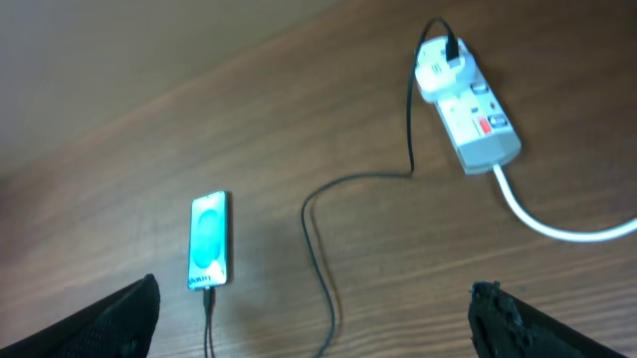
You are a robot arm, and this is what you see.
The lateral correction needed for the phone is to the left.
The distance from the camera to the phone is 501 millimetres.
